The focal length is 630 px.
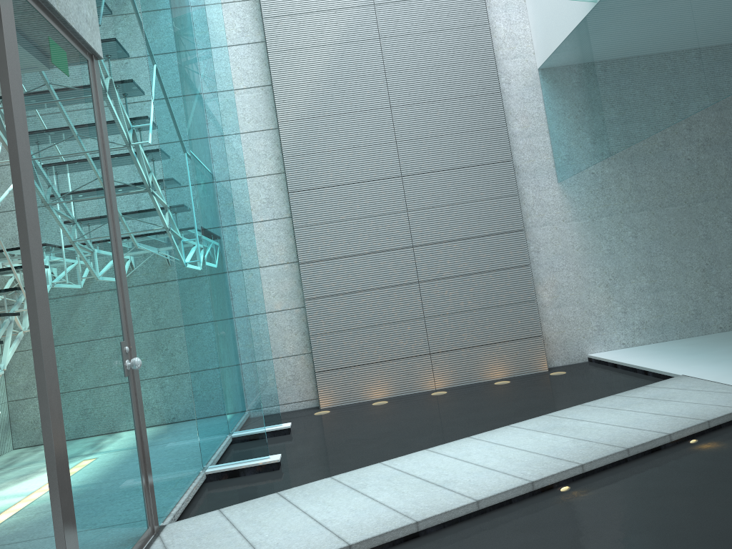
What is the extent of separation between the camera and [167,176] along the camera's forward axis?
146 inches

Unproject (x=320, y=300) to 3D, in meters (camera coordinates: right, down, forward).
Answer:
(-0.39, 0.41, 5.41)

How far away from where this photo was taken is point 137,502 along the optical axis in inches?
97.5

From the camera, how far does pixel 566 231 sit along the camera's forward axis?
576 cm

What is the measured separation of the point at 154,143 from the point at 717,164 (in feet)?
16.4

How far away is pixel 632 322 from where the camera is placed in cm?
573

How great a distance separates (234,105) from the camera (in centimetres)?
471

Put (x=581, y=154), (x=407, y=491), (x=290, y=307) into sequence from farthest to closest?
1. (x=290, y=307)
2. (x=581, y=154)
3. (x=407, y=491)

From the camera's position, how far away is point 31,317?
6.08 ft

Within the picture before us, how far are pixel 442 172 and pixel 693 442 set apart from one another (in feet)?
10.4

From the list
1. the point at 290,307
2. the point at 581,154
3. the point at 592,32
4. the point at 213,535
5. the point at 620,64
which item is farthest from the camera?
the point at 290,307

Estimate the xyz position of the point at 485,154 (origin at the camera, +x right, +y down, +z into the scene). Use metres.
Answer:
(1.05, -0.87, 5.58)

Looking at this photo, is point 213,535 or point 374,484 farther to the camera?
point 374,484

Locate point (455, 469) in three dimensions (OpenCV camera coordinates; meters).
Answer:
(0.41, 0.98, 2.86)

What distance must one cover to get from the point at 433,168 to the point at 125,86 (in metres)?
2.97

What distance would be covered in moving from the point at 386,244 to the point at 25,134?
373 cm

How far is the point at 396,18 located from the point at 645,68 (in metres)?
2.35

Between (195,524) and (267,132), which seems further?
(267,132)

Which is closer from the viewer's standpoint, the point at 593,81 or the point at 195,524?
the point at 195,524

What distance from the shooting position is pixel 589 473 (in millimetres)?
2688

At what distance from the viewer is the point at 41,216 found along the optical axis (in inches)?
78.8

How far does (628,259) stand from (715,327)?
3.30ft

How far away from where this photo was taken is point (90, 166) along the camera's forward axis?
2517 mm
